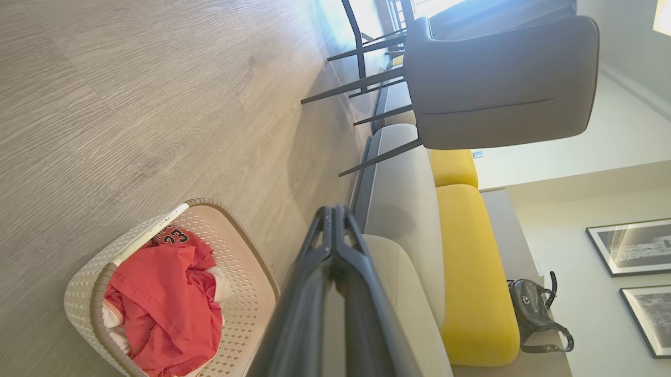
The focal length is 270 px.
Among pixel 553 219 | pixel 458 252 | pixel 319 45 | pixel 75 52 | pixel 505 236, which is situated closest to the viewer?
pixel 75 52

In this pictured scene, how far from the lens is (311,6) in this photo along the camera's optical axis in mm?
1302

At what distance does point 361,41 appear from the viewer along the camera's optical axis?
1620mm

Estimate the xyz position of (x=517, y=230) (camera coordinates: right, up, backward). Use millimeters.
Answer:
(1382, -321, -2015)

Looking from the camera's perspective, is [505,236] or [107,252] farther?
[505,236]

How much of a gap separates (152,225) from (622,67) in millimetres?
4296

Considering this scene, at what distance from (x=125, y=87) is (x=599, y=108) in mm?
3743

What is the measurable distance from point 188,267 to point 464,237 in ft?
5.37

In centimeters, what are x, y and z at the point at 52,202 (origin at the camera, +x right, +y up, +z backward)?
(-38.7, -1.9, -36.0)

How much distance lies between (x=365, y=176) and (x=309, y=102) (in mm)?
535

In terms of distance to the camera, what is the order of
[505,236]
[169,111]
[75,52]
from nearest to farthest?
1. [75,52]
2. [169,111]
3. [505,236]

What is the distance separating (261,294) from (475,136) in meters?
0.89

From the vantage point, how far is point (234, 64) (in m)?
0.74

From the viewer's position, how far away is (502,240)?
200.3 cm

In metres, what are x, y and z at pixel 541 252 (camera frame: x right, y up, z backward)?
(1.644, -0.513, -2.113)

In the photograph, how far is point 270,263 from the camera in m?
0.75

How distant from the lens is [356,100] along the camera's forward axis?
5.608 ft

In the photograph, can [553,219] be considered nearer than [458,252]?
No

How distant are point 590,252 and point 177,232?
8.819 ft

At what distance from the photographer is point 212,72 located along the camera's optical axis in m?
0.67

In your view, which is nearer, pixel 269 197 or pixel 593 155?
pixel 269 197

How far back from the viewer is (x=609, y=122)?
2371 millimetres

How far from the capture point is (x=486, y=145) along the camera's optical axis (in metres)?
0.99
